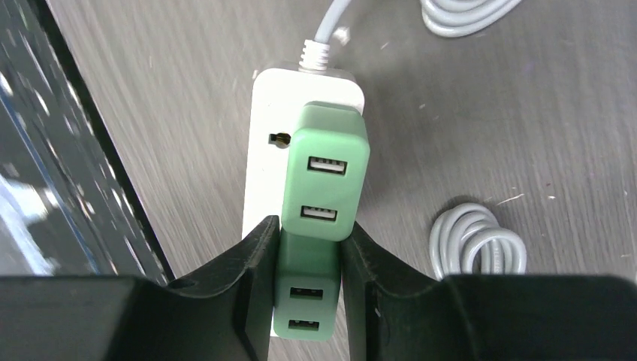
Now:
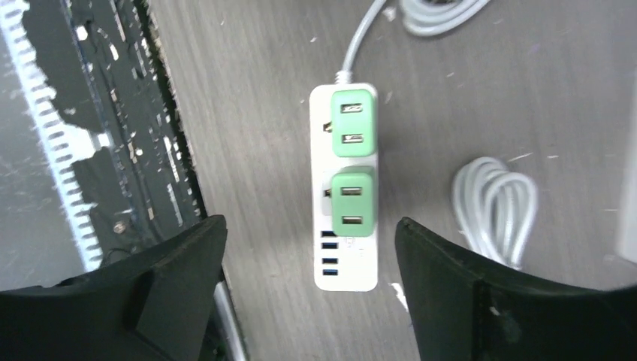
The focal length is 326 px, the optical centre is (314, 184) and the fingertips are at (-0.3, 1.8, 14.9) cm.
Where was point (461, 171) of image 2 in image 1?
[442, 218]
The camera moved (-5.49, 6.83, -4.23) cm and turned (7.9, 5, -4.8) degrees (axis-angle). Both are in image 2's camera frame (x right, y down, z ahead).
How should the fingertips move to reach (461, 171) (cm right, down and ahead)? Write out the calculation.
In image 1: (442, 218)
Lens distortion: small
Without the rotation = (442, 218) rotated by (-7.9, -5, 4.8) degrees = (408, 272)
Disparity in y = 272 − 171 = 101 px
Pixels from centre = 272 − 184 = 88 px
Depth = (focal length × move down − pixels from centre × move ahead) ÷ disparity = (326 × 6.83 − 88 × (-4.23)) ÷ 101 = (2226.58 − (-372.24)) ÷ 101 = 2598.82 ÷ 101 = 25.7 cm
Right of the camera = (x − centre x) × depth ÷ focal length = (461 − 314) × 25.7 ÷ 326 = 11.6 cm
Down from the camera = (y − centre y) × depth ÷ focal length = (171 − 184) × 25.7 ÷ 326 = -1.0 cm
Offset = (right, down, depth) − fingertips = (11.6, -1.0, 25.7) − (-0.3, 1.8, 14.9) = (11.9, -2.8, 10.8) cm
Between the fingers? no
